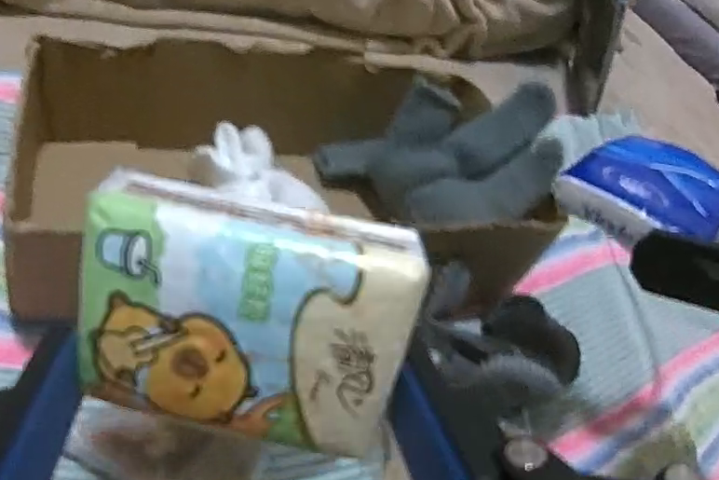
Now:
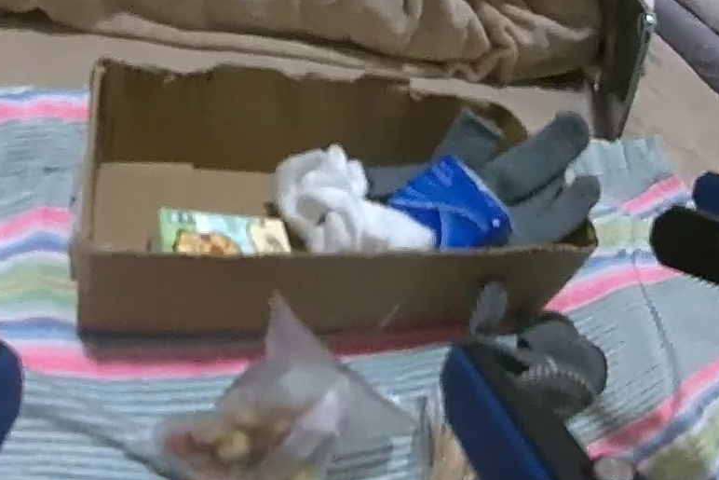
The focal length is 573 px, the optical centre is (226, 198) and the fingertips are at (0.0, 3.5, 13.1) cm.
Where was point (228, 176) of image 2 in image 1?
[173, 155]
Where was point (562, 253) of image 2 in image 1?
[527, 229]
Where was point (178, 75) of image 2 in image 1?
[116, 50]
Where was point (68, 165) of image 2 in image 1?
[8, 148]
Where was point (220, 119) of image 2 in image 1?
[163, 96]
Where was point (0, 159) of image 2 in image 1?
out of view
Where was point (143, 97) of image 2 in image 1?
[82, 74]
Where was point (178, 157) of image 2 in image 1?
[121, 136]
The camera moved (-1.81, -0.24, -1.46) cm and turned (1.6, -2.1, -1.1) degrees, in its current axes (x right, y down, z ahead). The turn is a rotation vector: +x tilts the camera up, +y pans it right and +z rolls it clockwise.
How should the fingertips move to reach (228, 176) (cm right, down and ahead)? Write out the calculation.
In image 1: (173, 155)
Lens distortion: small
Corrected for the turn = (173, 155) rotated by (-1.6, 2.1, 1.1) degrees = (195, 170)
Shift in x = 195 - 228 = -33 px
Pixels from centre = 195 - 226 = -31 px
Depth = (focal length * move right - pixels from centre * move ahead) / shift = (573 * (-1.81) - (-31) * (-1.46)) / (-33) = (-1037.13 - 45.26) / (-33) = -1082.39 / (-33) = 32.8 cm
Right of the camera = (x - centre x) * depth / focal length = (228 - 226) * 32.8 / 573 = 0.1 cm
Down from the camera = (y - centre y) * depth / focal length = (176 - 198) * 32.8 / 573 = -1.3 cm
Offset = (right, down, depth) - fingertips = (0.1, -1.3, 32.8) - (0.0, 3.5, 13.1) = (0.1, -4.8, 19.7) cm
Is that point where the fingertips would close? no
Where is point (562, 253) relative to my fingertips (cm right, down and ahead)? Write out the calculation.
In image 1: (527, 229)
Lens distortion: too large to triangulate
Estimated depth ≈ 24.1 cm
Right of the camera ≈ 16.2 cm
Down from the camera ≈ 2.6 cm
Offset = (right, down, depth) - fingertips = (16.2, 2.6, 24.1) - (0.0, 3.5, 13.1) = (16.2, -0.9, 11.0) cm
Is that point where the fingertips would close? no
